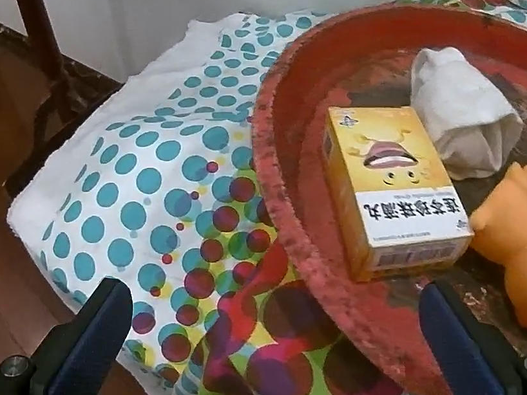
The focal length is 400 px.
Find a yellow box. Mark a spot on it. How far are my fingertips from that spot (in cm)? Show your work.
Where the fingertips would meet: at (274, 278), depth: about 13.1 cm
Yellow box: at (400, 213), depth: about 16.2 cm
Forward = object depth - fingertip depth = 16.2 - 13.1 = 3.1 cm
Right of the fingertips: about 5.3 cm
Down from the fingertips: about -1.9 cm
Distance = sqrt(forward^2 + right^2 + down^2) = sqrt(3.1^2 + 5.3^2 + (-1.9)^2) = 6.4 cm
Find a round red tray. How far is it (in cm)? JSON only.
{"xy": [354, 62], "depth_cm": 28.8}
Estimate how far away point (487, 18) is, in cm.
29.1
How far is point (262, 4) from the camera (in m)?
0.639
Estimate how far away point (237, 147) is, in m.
0.365
